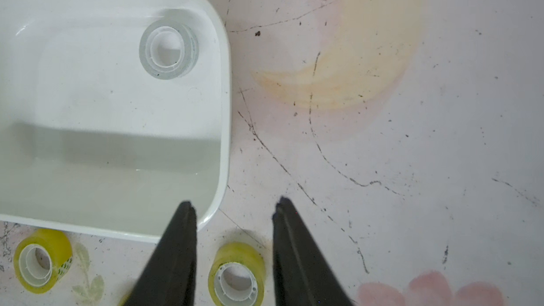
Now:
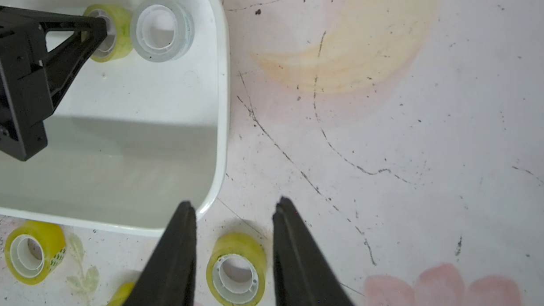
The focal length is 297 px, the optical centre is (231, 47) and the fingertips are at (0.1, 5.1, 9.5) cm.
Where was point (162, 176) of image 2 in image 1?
[167, 187]
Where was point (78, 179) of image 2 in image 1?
[86, 189]
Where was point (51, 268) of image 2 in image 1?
[58, 277]
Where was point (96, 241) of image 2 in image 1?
[102, 251]
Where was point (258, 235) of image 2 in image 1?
[258, 244]
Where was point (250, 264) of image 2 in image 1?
[250, 272]
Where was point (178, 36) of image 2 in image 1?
[184, 55]
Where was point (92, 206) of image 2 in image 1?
[100, 215]
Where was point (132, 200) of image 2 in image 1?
[138, 209]
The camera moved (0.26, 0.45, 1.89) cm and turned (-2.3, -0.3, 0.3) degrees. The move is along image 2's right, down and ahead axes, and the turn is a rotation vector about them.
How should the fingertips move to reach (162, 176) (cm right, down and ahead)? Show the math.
Same point in image 1: (167, 187)
Lens distortion: small
With the camera's turn undone = (167, 187) rotated by (2.3, 0.3, -0.3) degrees = (170, 173)
Parallax in x = 170 - 162 = 8 px, too small to triangulate
Depth ≈ 23.7 cm
Right of the camera ≈ -5.5 cm
Down from the camera ≈ 9.7 cm
Offset = (right, down, depth) - fingertips = (-5.5, 9.7, 23.7) - (0.1, 5.1, 9.5) = (-5.6, 4.6, 14.2) cm
Between the fingers? no
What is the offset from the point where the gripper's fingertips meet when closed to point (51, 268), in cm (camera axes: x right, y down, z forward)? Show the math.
Same point in image 1: (58, 277)
Lens distortion: small
With the camera's turn undone = (58, 277) rotated by (2.3, 0.3, -0.3) degrees = (66, 259)
Parallax in x = 66 - 51 = 15 px
Pixels from centre = 66 - 231 = -165 px
Depth = (focal length · move right - pixels from centre · move ahead) / parallax = (297 · 0.26 - (-165) · 1.89) / 15 = (77.22 - (-311.85)) / 15 = 389.07 / 15 = 25.9 cm
Right of the camera ≈ -15.7 cm
Down from the camera ≈ 18.0 cm
Offset = (right, down, depth) - fingertips = (-15.7, 18.0, 25.9) - (0.1, 5.1, 9.5) = (-15.8, 12.9, 16.4) cm
Between the fingers? no
